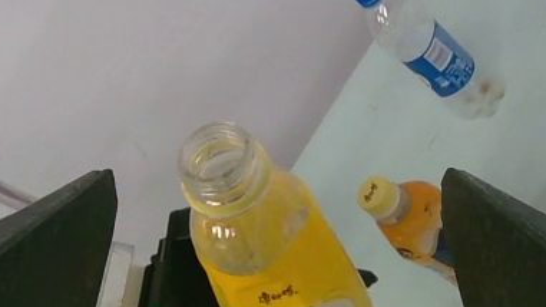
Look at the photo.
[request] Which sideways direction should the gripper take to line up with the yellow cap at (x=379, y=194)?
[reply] right
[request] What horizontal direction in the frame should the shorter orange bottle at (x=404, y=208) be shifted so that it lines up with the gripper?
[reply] left
